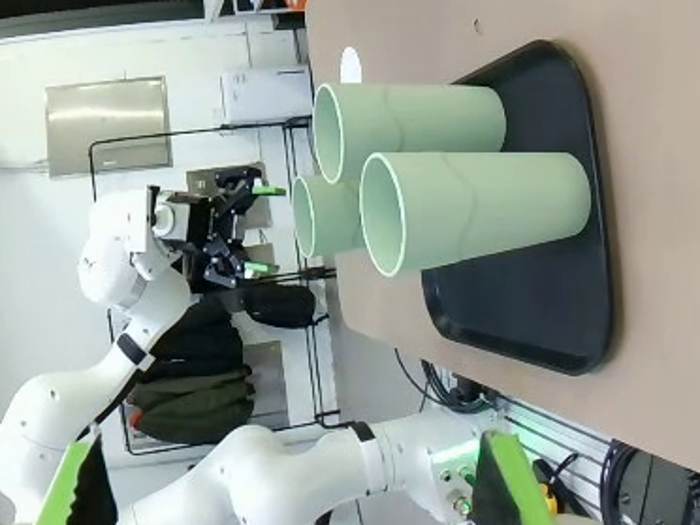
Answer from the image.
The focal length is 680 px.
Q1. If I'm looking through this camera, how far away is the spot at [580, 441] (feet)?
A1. 2.6 ft

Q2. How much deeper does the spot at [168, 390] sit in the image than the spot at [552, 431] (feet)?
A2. 9.9 ft

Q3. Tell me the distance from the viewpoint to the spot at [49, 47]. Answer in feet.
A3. 12.6 ft

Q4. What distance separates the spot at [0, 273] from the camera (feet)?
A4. 12.5 ft

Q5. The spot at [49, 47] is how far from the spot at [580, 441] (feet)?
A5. 13.3 ft

